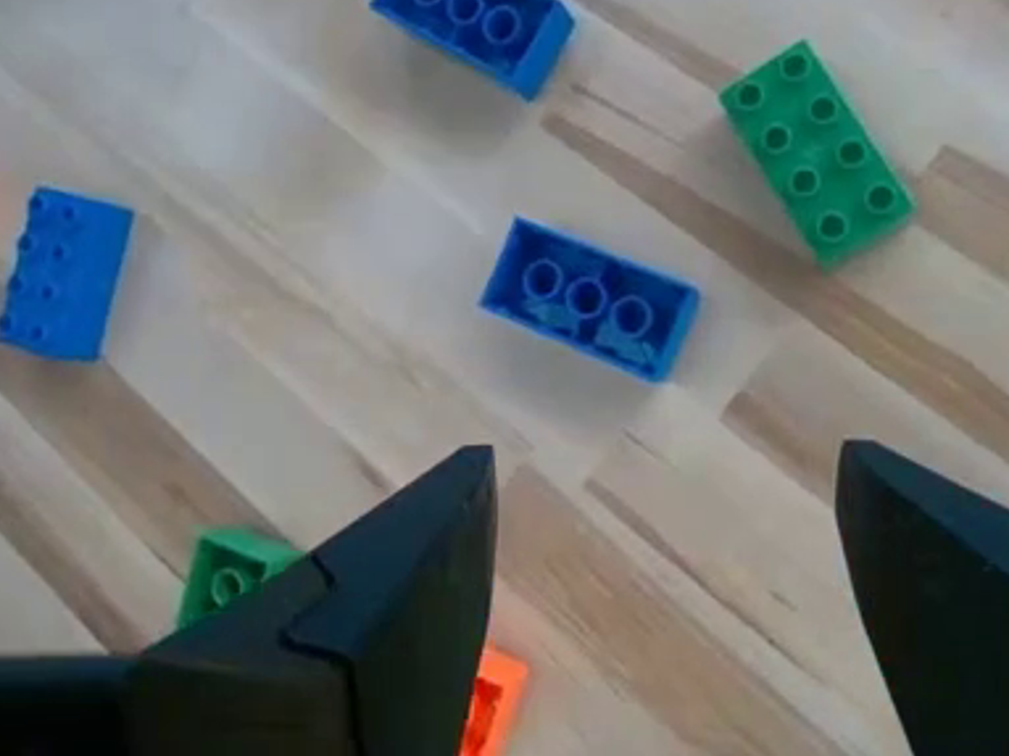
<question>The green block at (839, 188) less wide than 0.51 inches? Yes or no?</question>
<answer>no</answer>
